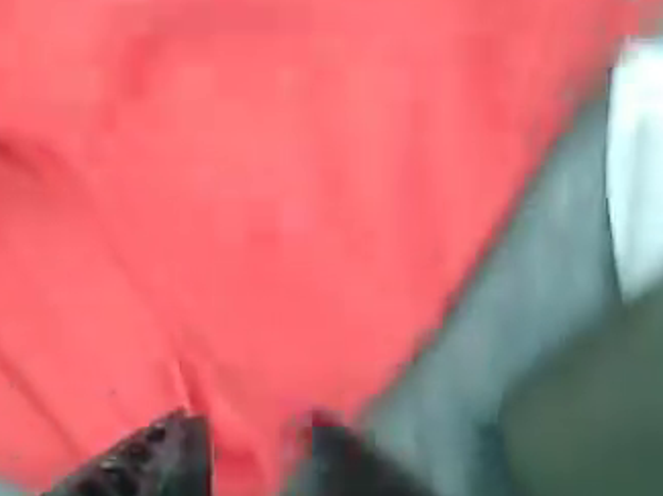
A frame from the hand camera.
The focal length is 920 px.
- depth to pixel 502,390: 23.3 cm
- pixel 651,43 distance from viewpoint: 24.4 cm
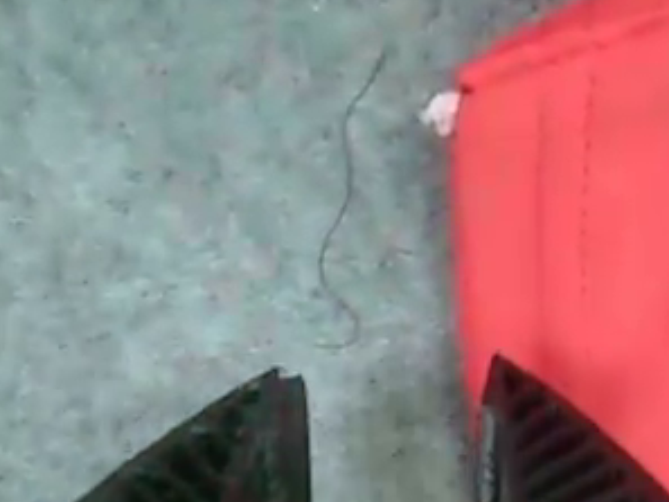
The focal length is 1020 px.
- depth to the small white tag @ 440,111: 13.8 cm
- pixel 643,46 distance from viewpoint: 13.3 cm
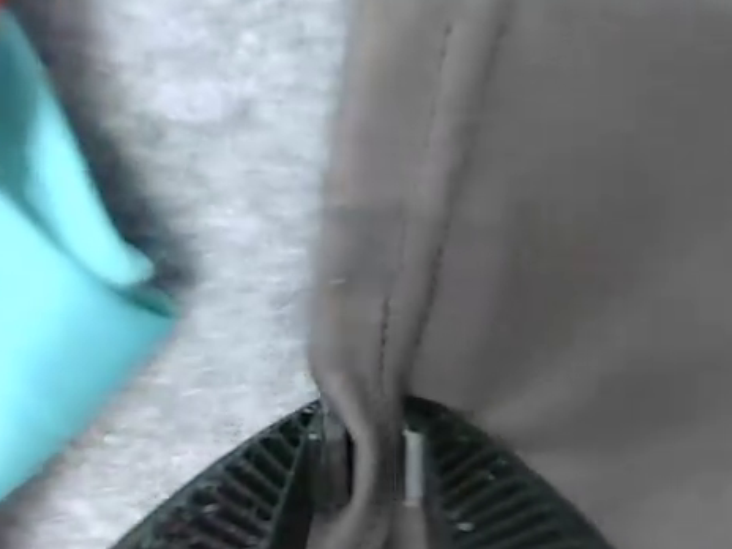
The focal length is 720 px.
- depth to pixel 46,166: 8.3 cm
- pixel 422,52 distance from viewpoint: 8.6 cm
